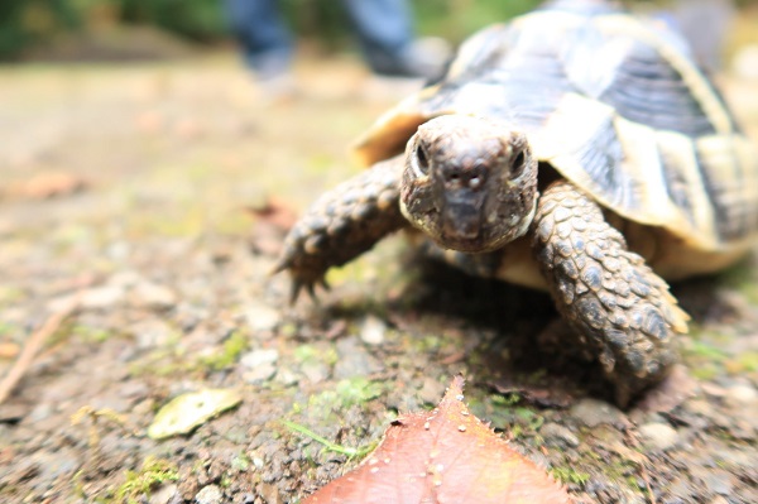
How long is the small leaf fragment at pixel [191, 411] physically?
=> 20 mm
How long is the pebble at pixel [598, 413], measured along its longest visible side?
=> 12 mm
